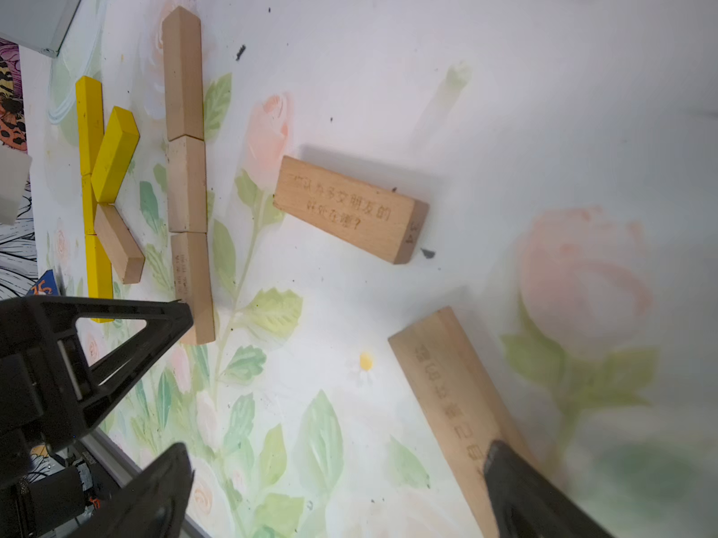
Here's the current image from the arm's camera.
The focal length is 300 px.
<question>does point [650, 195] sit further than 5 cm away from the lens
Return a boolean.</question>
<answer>True</answer>
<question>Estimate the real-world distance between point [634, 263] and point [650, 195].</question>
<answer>1.9 cm</answer>
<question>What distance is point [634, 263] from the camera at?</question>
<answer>9.7 cm</answer>
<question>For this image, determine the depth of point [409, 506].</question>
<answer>13.8 cm</answer>
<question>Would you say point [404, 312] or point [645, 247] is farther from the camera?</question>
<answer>Point [404, 312]</answer>
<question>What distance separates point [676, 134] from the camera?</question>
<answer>9.2 cm</answer>
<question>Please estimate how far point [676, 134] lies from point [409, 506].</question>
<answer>15.9 cm</answer>
